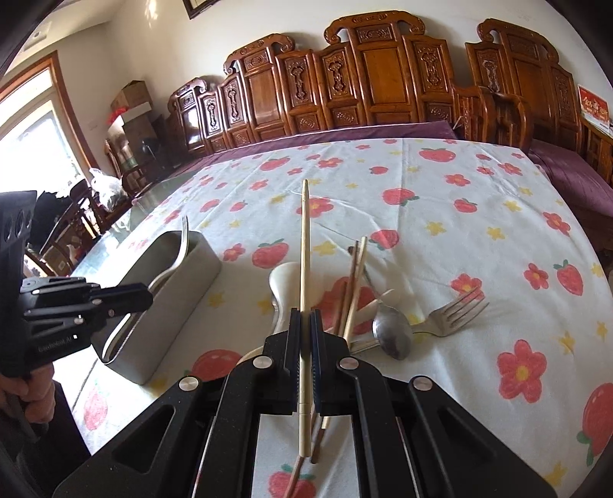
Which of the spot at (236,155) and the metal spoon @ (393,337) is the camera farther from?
It would be the spot at (236,155).
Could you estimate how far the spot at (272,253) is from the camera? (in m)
Maybe 0.300 meters.
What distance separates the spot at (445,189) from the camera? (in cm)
It's about 30.1 centimeters away.
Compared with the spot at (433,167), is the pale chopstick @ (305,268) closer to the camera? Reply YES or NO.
YES.
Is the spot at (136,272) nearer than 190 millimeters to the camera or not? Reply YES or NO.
NO.
